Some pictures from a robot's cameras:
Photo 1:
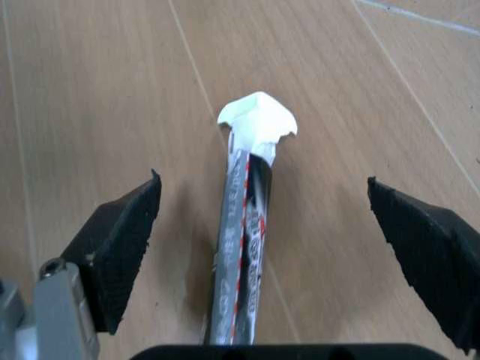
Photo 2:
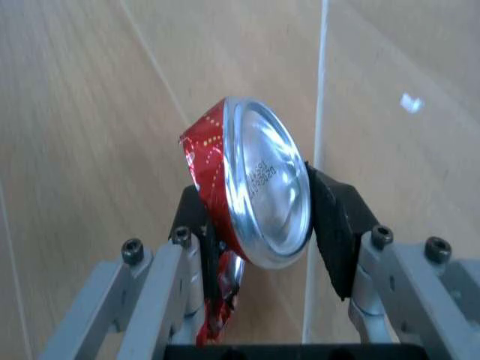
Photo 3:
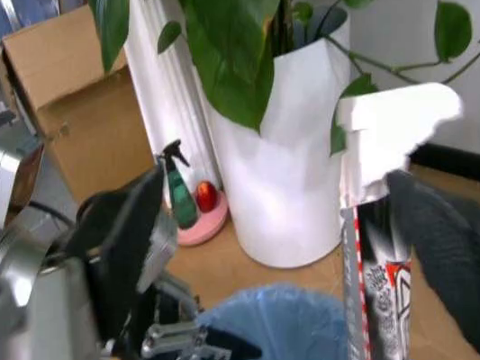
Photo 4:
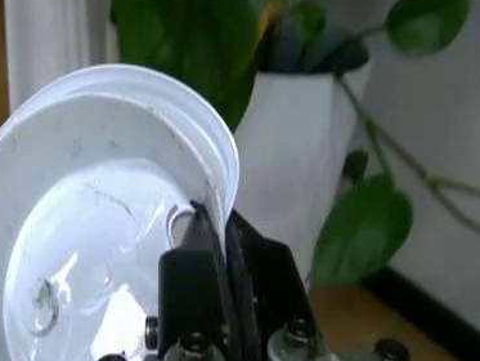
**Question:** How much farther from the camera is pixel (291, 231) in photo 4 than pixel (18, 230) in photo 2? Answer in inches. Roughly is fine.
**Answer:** 15 inches.

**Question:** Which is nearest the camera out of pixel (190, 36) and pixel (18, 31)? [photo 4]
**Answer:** Pixel (190, 36).

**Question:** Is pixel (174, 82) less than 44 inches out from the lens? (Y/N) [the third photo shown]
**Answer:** Y.

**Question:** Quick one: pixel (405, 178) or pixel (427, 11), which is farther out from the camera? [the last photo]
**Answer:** Pixel (405, 178).

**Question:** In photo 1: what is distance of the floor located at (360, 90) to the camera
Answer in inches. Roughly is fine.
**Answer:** 7 inches.

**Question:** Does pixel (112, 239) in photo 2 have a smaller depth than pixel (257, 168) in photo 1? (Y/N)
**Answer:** N.

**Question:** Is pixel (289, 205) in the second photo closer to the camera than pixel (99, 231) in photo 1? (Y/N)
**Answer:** N.

